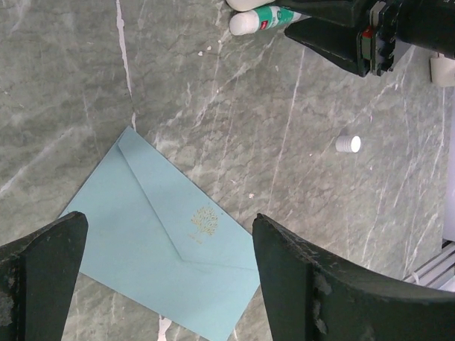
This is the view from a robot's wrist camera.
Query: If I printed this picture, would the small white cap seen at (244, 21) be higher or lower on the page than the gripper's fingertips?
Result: The small white cap seen at (244, 21) is higher in the picture.
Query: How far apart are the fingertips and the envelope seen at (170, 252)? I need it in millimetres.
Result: 141 millimetres in a straight line.
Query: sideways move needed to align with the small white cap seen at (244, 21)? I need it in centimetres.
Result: Probably 5.9 centimetres right.
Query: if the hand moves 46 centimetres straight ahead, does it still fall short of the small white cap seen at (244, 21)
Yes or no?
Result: No.
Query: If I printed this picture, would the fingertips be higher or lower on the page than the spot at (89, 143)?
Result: In the picture, the fingertips appear lower than the spot at (89, 143).
